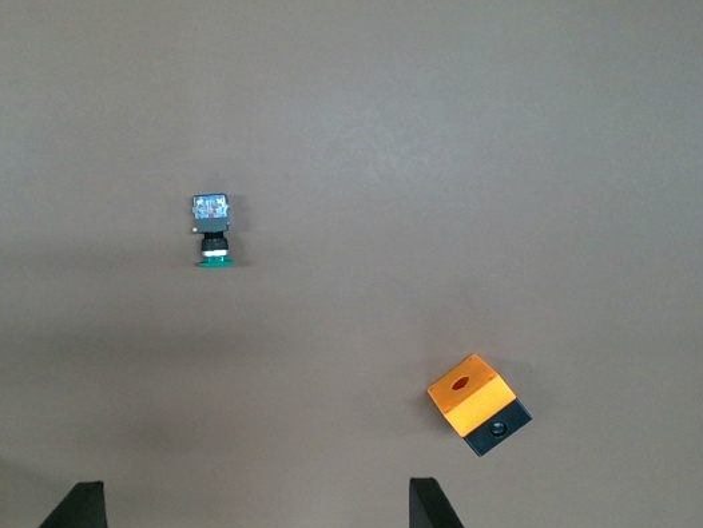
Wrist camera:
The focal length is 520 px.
the orange block at (471,392) measured width ... 7.1 cm
the orange block at (471,392) range from camera ... 54.9 cm
